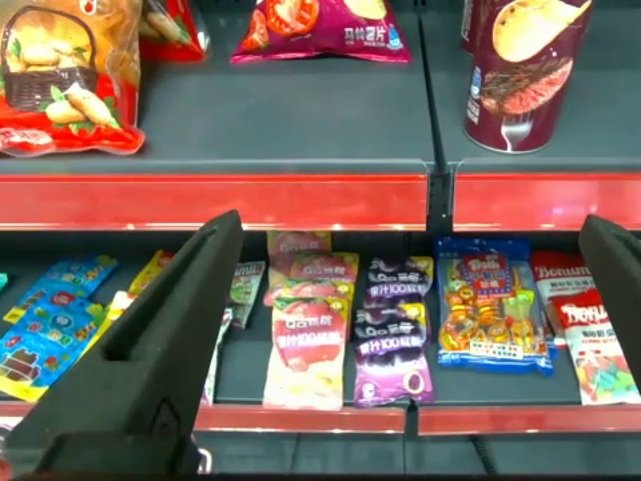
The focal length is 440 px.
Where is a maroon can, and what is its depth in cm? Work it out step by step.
Pixel: (529, 32)
Endpoints: (473, 72), (568, 77)
Size in pixels = sqrt((568 - 473)^2 + (77 - 72)^2) = 95 px
Physical size: about 5.9 cm
Depth = focal length * physical size / size in pixels = 440 * 5.9 / 95 = 27.3 cm
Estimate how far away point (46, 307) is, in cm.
69.9
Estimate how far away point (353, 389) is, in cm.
62.0
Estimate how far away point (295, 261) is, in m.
0.77
